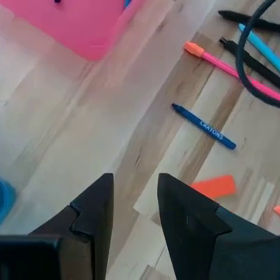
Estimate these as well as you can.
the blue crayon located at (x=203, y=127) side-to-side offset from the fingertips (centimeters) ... right 9.0
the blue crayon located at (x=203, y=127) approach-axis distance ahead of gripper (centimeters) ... 18.7
